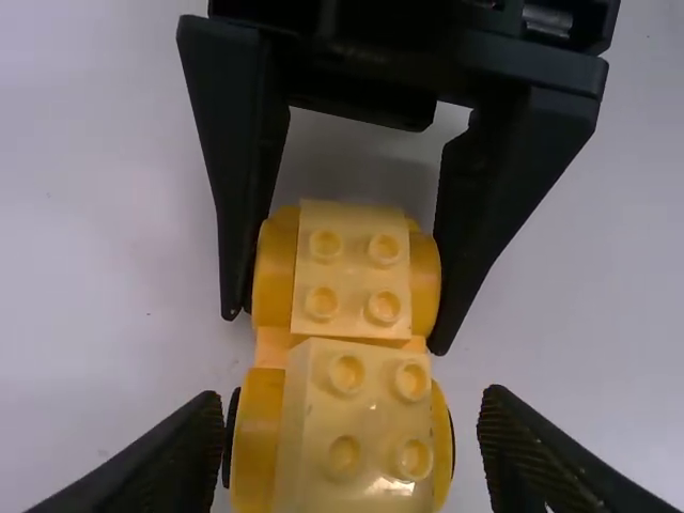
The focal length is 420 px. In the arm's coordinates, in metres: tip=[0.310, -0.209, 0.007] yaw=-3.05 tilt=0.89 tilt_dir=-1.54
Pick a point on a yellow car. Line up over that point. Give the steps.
Yellow car: at (376, 470)
Where the gripper would land: (353, 411)
Gap right in the picture ≈ 0.006 m
Gap up in the picture ≈ -0.013 m
Picture right, in the arm's axes = (cos(yaw), sin(yaw)) = (cos(-3.05), sin(-3.05)) = (-0.996, -0.091)
Picture up, in the arm's axes = (-sin(yaw), cos(yaw)) = (0.091, -0.996)
Move = gap right × picture right + gap up × picture up = 0.006 × (-0.996, -0.091) + (-0.013) × (0.091, -0.996) = (-0.007, 0.012) m
Goal = tip + move = (0.310, -0.209) + (-0.007, 0.012) = (0.303, -0.197) m
Length of the move = √((-0.007)² + 0.012²) = 0.014 m
Lined up before moving (within 0.02 m)? 0.014 < 0.02, so yes
